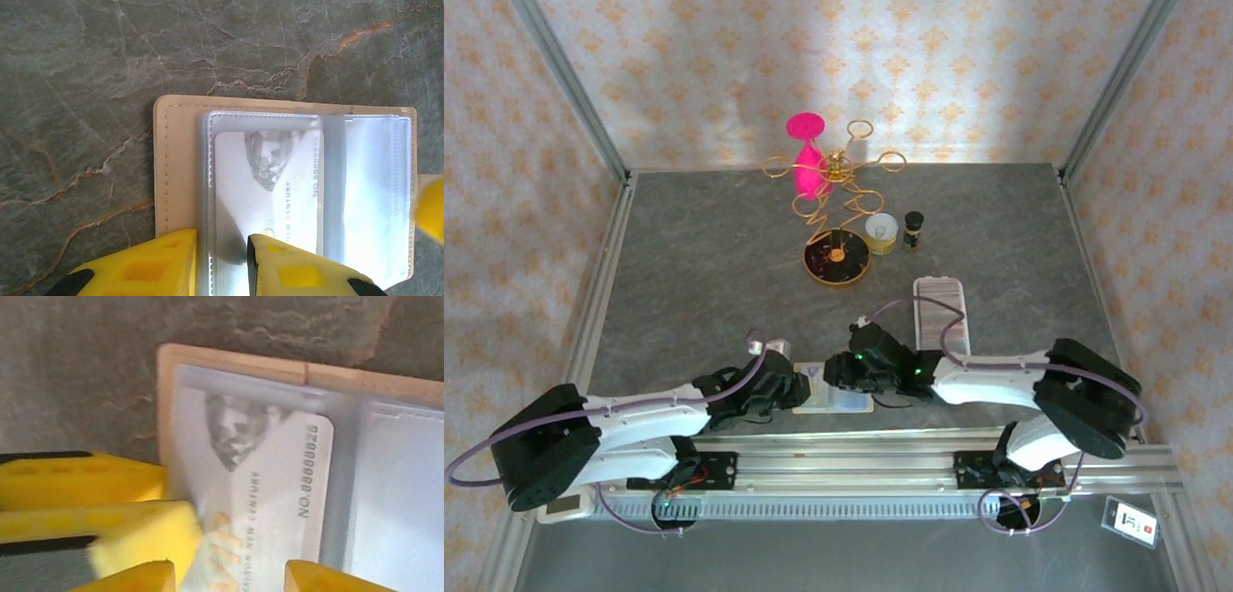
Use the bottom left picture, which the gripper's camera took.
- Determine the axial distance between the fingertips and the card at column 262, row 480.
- Looks like 1.7 in.
